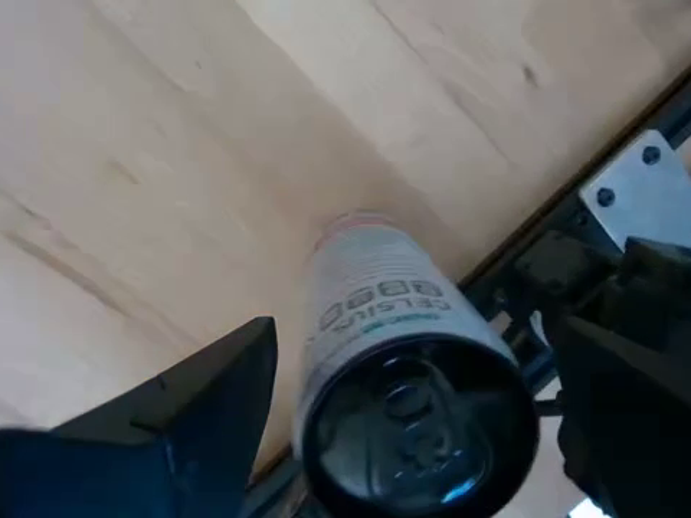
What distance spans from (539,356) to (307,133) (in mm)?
161

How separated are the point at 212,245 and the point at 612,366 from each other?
0.206m

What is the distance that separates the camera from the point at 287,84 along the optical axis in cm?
22.8

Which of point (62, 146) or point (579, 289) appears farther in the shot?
point (62, 146)

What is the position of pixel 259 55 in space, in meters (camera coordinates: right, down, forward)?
(-0.040, -0.097, 0.225)

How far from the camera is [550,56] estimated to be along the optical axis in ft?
0.728

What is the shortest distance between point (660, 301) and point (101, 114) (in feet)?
0.806

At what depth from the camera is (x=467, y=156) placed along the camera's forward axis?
9.21 inches

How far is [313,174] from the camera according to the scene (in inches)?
9.37

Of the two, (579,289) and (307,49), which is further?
(307,49)

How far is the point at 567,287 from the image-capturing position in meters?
0.190

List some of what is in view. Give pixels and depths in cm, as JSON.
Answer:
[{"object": "white can", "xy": [405, 382], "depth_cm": 9.8}, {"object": "bracket", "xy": [642, 194], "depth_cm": 21.2}]

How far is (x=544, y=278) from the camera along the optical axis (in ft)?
0.668

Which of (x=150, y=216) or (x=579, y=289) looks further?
(x=150, y=216)

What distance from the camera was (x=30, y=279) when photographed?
254 millimetres

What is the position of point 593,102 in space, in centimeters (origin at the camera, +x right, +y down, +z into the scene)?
(12.5, -7.9, 22.6)

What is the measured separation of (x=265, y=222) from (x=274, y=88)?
66 millimetres

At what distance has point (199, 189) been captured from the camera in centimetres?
24.1
